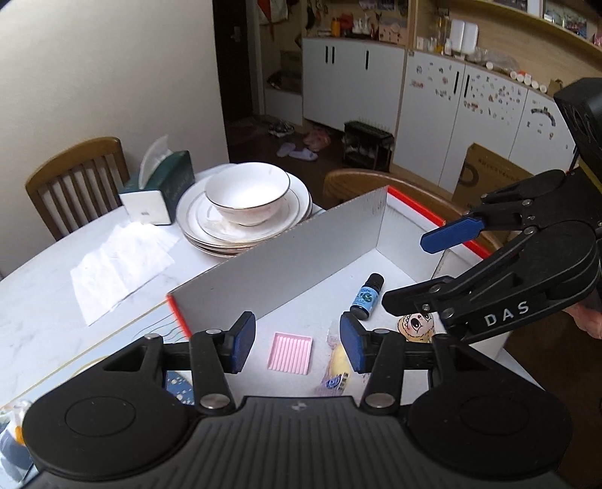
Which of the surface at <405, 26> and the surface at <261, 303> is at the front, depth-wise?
the surface at <261, 303>

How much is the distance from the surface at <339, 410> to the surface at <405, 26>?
220.1 cm

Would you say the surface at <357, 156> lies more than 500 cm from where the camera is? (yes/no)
no

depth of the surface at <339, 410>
5.7 cm

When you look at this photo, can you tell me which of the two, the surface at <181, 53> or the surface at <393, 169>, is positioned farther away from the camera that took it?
the surface at <393, 169>

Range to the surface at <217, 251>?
35.7 cm

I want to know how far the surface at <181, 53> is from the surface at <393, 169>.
166.6 cm

